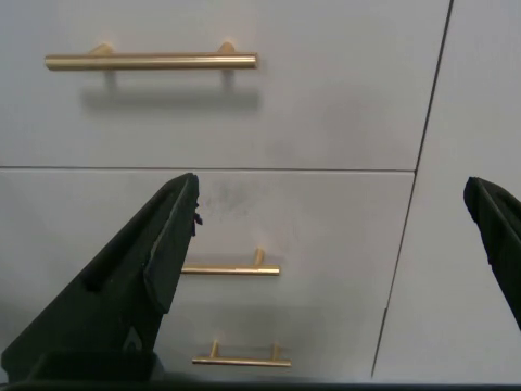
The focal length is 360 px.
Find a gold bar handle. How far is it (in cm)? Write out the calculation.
Location: (100, 60)
Edge pixels: (44, 57), (256, 55)
Size in the image = sqrt((256 - 44)^2 + (57 - 55)^2) = 212 px
Physical size: about 15.0 cm
Depth = focal length * physical size / size in the image = 360 * 15.0 / 212 = 25.5 cm
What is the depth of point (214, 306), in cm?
53.3
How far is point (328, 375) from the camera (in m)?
0.699
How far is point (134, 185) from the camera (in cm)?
36.6
